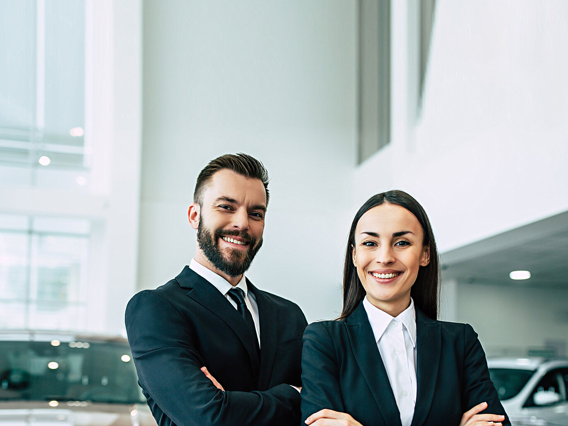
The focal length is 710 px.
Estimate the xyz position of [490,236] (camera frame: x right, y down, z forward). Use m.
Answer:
(1.71, 0.20, 5.98)

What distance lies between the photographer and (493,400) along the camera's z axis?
1592mm

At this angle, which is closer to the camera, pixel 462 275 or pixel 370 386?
pixel 370 386

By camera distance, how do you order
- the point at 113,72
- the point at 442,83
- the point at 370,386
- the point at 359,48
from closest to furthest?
the point at 370,386
the point at 442,83
the point at 113,72
the point at 359,48

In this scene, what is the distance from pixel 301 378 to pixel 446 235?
17.5 ft

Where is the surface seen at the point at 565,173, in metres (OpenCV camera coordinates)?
(1.88, -0.26, 4.85)

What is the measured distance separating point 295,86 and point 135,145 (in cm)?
231

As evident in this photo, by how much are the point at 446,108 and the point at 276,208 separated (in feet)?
9.50

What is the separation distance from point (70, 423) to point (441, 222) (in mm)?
4822

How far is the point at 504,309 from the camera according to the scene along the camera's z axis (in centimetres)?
1090

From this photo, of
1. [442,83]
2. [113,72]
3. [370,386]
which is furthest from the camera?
[113,72]

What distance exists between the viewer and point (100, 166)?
8.60 metres

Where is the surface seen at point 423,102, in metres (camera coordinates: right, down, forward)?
(1.42, -1.12, 7.36)

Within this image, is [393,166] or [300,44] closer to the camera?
[393,166]

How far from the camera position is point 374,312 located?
165 centimetres

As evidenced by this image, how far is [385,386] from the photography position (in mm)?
1546

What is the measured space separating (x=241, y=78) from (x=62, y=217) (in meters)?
2.80

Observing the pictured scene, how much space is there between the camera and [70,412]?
9.64ft

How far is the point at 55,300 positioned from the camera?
9.34 m

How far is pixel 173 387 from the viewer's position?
5.04 feet

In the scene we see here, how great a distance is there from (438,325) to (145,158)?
721cm

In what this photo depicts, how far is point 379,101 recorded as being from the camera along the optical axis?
30.4ft

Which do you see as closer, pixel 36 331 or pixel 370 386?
pixel 370 386
